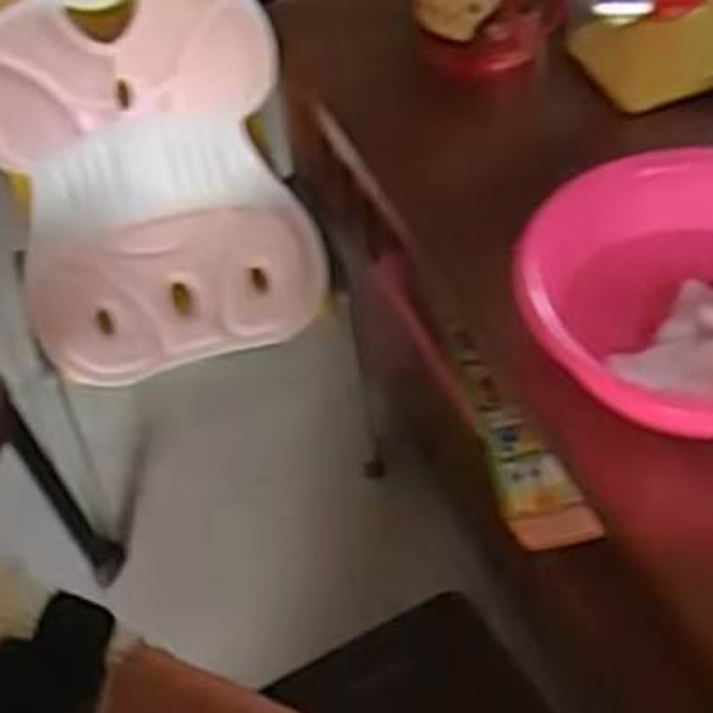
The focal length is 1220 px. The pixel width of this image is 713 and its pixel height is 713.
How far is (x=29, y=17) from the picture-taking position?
132.0 cm

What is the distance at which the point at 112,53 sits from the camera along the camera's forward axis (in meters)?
1.379

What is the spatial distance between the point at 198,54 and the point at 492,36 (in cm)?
32.8

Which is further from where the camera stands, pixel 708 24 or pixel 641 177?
pixel 708 24

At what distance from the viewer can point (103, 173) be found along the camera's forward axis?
1565 millimetres

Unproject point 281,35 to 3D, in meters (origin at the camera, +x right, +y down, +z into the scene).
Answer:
(-0.086, -0.359, 1.411)

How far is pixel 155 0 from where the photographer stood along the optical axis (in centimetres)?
134.0

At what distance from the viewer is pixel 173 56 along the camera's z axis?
4.635 ft

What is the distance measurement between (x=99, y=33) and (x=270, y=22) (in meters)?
0.189

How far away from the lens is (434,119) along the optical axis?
4.722ft

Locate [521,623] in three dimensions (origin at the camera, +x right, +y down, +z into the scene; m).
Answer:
(0.166, 0.270, 1.218)

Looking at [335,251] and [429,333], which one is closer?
[429,333]

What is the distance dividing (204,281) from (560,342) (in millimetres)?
640

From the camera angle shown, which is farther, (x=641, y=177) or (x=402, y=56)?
(x=402, y=56)

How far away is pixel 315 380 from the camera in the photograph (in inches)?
63.70

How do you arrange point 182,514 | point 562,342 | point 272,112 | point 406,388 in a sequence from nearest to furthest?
point 562,342 → point 272,112 → point 406,388 → point 182,514

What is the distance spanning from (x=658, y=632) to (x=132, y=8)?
2.806 feet

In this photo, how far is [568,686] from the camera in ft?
3.948

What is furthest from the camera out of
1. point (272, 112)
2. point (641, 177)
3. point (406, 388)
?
point (406, 388)

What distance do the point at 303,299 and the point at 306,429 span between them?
253mm

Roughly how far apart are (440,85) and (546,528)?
1.723ft

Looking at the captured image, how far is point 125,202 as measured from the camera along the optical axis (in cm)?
159.0

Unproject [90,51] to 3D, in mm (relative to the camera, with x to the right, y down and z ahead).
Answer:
(-292, -332, 1361)
